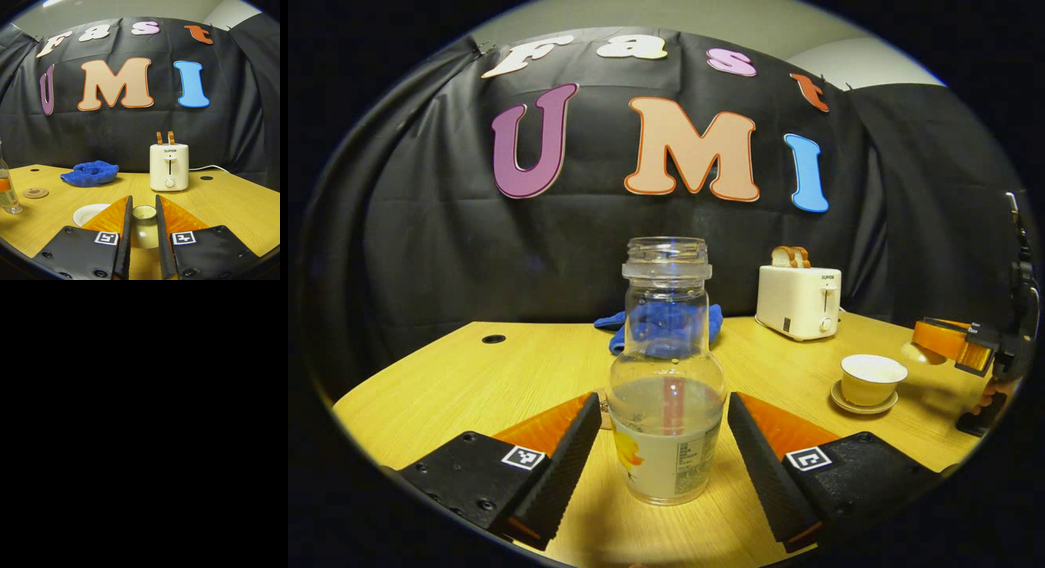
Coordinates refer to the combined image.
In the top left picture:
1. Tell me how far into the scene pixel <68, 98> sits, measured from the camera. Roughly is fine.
About 0.63 m.
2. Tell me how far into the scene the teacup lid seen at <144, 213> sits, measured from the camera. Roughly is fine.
About 0.11 m.
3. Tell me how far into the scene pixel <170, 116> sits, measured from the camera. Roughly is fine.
About 0.64 m.
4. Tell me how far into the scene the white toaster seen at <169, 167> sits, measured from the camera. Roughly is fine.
About 0.41 m.
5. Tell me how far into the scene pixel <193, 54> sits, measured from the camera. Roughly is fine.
About 0.61 m.
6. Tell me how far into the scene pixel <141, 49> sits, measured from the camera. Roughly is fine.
About 0.63 m.
